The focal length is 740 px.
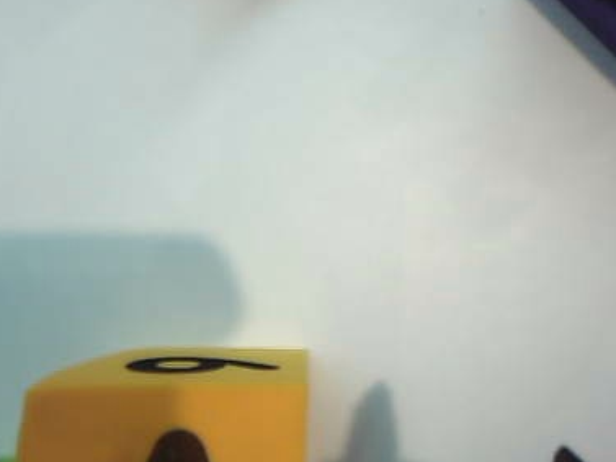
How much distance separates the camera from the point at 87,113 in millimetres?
186

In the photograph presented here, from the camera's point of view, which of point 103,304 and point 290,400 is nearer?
point 290,400

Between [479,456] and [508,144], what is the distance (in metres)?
0.078

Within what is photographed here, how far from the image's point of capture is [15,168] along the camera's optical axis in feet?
0.609

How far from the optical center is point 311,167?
0.186m

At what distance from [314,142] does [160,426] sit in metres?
0.082

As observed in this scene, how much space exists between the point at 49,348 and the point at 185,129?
0.062m

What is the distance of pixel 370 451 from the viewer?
0.603 feet

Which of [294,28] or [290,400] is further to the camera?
[294,28]

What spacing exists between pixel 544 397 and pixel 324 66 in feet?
0.327

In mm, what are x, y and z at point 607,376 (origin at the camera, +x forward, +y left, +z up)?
(185, -74, -36)

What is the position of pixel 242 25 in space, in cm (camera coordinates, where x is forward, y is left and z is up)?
(18.8, 1.7, 5.3)

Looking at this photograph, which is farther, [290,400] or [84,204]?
[84,204]

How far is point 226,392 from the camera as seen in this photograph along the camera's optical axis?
134mm

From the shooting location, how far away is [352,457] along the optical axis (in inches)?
7.24

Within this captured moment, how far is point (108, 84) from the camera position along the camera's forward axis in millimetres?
187

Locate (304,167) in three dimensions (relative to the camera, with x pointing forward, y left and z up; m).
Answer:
(0.186, 0.001, 0.016)

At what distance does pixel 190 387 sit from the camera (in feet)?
0.439

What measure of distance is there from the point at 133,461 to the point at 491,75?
124mm

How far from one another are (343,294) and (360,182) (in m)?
0.028

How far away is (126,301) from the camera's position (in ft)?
0.606
